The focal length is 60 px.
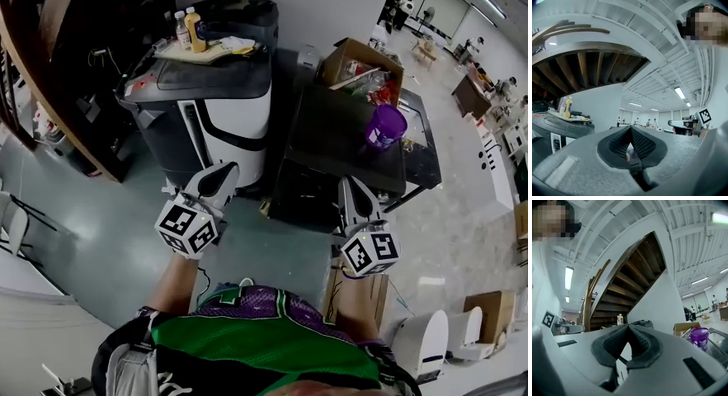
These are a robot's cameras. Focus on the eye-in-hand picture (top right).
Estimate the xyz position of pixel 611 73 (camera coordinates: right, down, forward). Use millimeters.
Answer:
(-485, -655, 1428)

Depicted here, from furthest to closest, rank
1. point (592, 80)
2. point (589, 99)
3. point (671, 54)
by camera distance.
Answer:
point (589, 99) > point (592, 80) > point (671, 54)

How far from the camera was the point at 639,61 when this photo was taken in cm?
114.9

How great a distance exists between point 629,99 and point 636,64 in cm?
312.0

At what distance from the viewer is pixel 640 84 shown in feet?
7.870

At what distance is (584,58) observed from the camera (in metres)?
0.627

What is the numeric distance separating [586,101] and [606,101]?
600mm

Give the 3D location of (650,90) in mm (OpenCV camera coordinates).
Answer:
(1004, -385, 2717)

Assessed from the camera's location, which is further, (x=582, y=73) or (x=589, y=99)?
(x=589, y=99)

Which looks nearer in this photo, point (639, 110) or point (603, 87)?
point (603, 87)

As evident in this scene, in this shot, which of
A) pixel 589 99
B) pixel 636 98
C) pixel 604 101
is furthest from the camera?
pixel 636 98

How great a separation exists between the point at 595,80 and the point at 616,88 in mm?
825

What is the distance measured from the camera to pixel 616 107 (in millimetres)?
1901

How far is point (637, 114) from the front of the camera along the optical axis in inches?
216.31

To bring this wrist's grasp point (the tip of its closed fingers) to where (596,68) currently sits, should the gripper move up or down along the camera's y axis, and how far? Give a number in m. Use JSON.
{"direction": "up", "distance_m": 0.572}

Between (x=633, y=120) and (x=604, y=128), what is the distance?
394.6 cm

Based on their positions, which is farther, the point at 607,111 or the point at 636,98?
the point at 636,98

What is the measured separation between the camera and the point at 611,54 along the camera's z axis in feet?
2.527

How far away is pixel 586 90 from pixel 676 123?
6.272ft

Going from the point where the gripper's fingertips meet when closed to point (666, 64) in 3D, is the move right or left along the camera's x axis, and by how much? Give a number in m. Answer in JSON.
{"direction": "right", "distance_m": 0.779}

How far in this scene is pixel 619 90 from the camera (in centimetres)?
203.1

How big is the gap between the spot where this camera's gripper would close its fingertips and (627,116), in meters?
5.391

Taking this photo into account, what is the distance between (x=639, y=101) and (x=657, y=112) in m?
2.348

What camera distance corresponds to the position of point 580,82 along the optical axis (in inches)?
42.81

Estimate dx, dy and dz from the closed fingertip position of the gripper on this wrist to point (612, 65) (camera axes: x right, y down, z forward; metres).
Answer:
(-0.351, -0.672, 0.874)

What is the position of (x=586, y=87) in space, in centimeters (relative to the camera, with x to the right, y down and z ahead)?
(-118.9, -27.5, 137.4)

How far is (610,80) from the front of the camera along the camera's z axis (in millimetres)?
1791
